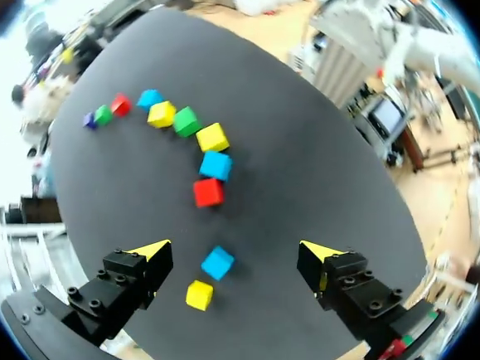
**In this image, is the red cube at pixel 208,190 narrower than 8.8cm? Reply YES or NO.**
YES

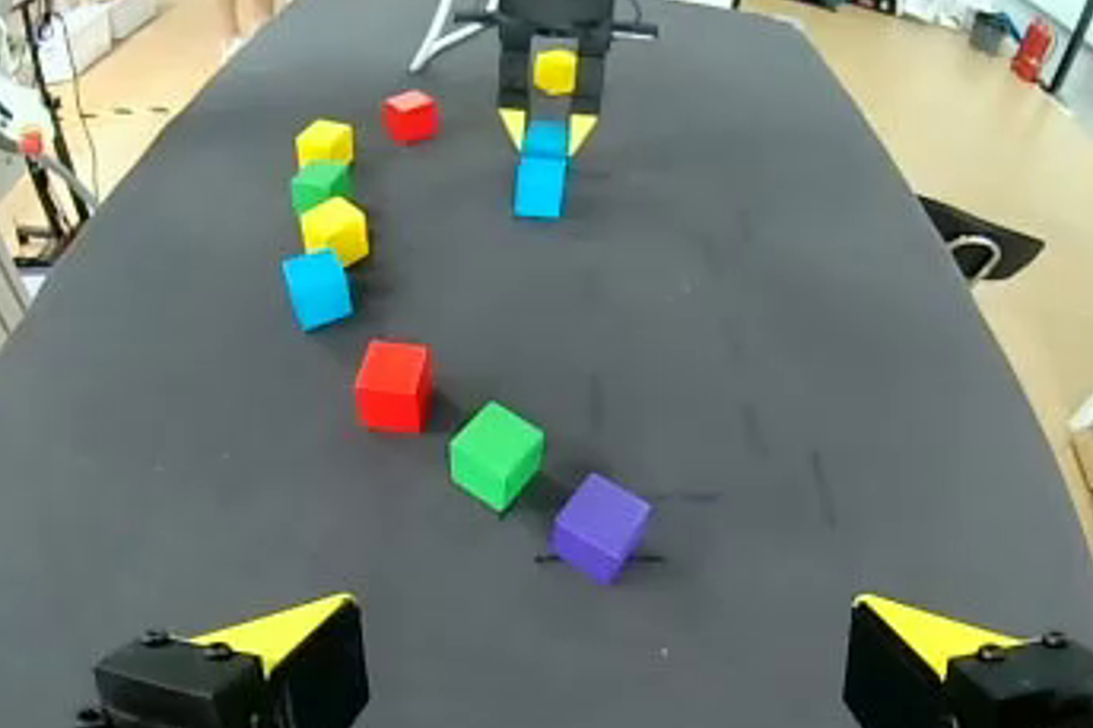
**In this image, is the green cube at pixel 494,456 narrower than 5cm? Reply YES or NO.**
YES

